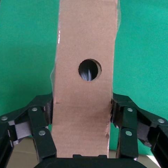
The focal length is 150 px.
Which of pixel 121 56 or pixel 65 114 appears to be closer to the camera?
pixel 65 114

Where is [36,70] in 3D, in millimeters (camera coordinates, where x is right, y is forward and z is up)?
(-121, 384, 35)

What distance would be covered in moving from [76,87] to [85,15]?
0.06 metres

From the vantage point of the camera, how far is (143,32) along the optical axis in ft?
1.30

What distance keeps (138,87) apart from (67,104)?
30.3cm

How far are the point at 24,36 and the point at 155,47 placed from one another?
336 mm

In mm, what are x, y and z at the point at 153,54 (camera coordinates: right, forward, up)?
(174, 398, 76)

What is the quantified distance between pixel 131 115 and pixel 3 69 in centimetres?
36.5

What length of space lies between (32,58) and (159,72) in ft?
1.06

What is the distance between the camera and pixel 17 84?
1.253ft

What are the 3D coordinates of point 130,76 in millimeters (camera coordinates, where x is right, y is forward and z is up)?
(115, 395, 18)

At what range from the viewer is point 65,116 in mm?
132

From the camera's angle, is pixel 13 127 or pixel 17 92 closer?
pixel 13 127

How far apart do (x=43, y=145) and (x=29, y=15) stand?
0.39m

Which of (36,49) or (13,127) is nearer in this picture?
(13,127)

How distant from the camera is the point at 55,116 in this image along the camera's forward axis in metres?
0.13

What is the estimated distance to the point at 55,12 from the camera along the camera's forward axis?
0.39 meters

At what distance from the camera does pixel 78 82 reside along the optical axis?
0.13 m

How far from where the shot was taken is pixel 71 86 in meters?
0.13

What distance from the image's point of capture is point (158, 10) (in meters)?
0.40

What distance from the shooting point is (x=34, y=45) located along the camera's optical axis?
38.3 cm
